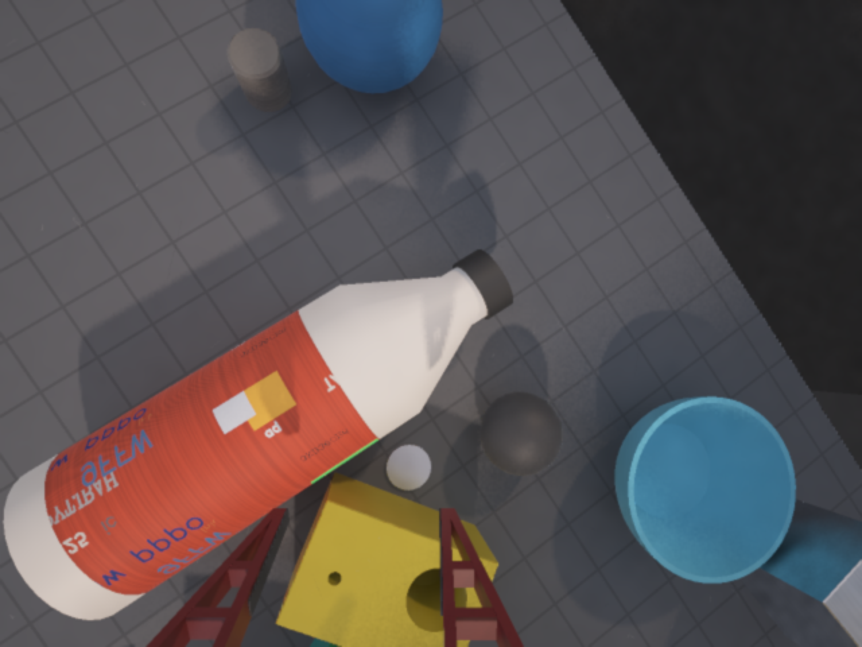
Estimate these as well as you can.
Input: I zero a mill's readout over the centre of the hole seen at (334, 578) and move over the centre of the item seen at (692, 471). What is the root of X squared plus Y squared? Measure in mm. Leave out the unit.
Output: 176
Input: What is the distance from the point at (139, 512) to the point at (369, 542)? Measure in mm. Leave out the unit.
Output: 85
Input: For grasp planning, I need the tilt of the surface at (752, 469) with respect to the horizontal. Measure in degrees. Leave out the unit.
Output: 66
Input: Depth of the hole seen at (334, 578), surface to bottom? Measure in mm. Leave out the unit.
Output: 8
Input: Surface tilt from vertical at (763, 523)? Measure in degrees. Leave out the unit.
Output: 11
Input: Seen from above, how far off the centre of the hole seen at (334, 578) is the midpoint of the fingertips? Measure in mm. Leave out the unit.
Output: 41
